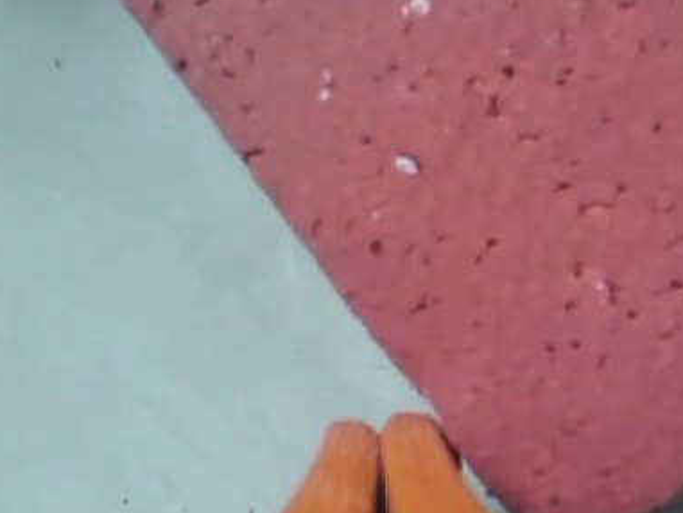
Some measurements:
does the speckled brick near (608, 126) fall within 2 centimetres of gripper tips No
